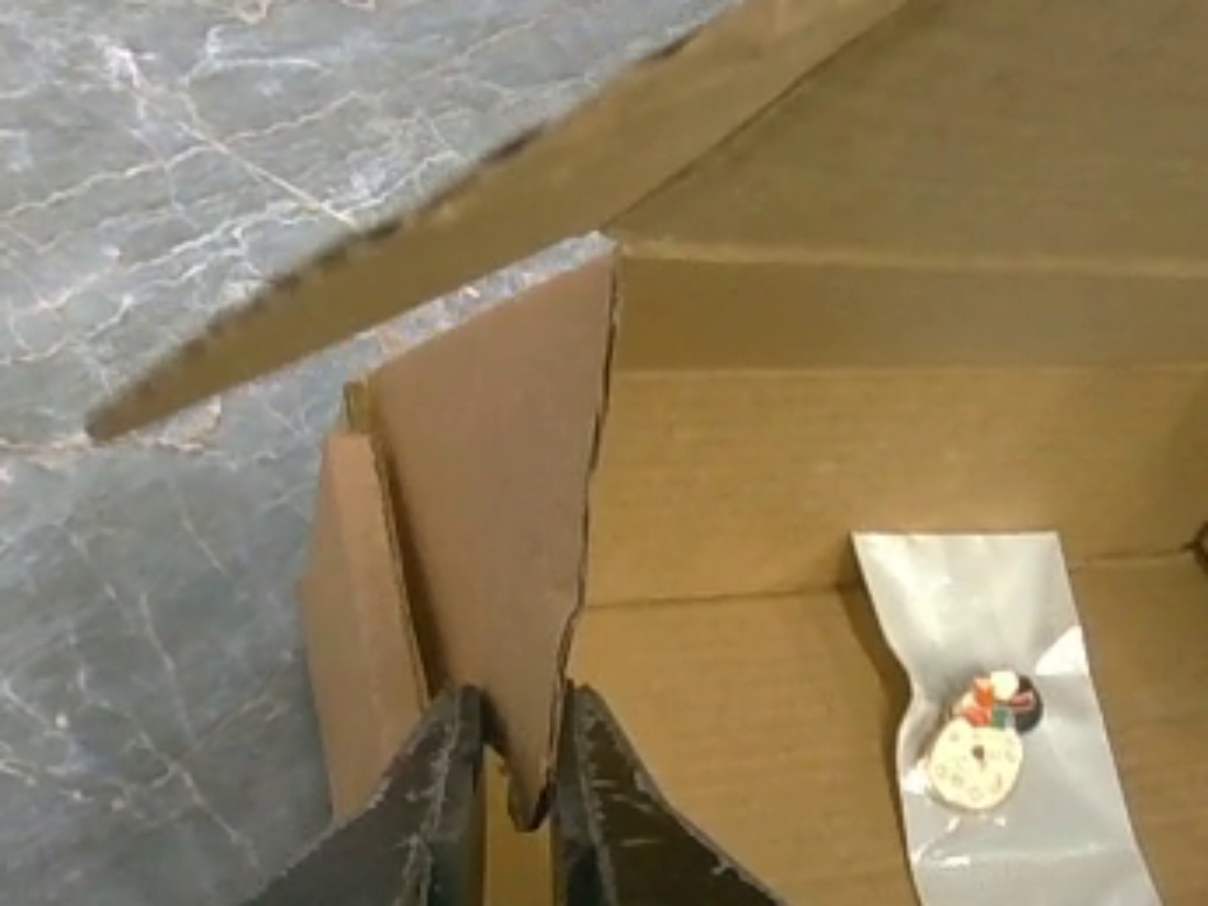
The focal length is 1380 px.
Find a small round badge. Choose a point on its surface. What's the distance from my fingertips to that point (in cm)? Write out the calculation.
Where the fingertips would meet: at (514, 732), depth ≈ 14.9 cm
Small round badge: at (978, 750), depth ≈ 23.1 cm
Ahead = object depth - fingertip depth = 23.1 - 14.9 = 8.2 cm
Right of the fingertips ≈ 7.7 cm
Down from the fingertips ≈ 1.4 cm
Total distance = √(ahead² + right² + down²) = √(8.2² + 7.7² + 1.4²) = 11.3 cm
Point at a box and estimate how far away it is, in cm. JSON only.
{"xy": [1171, 225], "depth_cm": 13.8}
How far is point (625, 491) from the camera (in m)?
0.210
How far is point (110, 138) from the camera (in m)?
0.246
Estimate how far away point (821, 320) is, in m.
0.169
